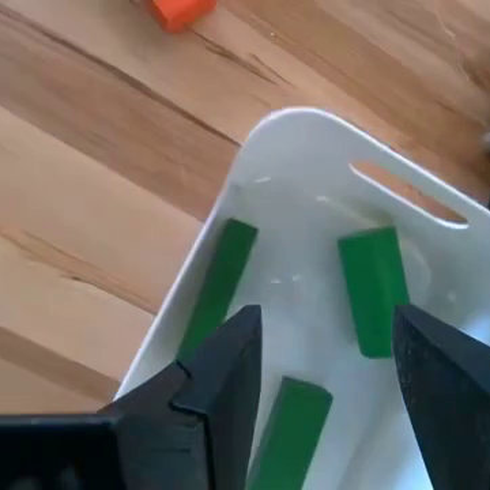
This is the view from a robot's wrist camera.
How much up or down, in end-effector terms, separates the jaws' aim from the green bar seen at (301, 407)? Jog 9.7 centimetres down.
What depth does the camera see the green bar seen at (301, 407) at? Approximately 22.1 centimetres.
How far is the green bar seen at (301, 407) laterally from where the fingertips are? Approximately 0.5 centimetres to the left.
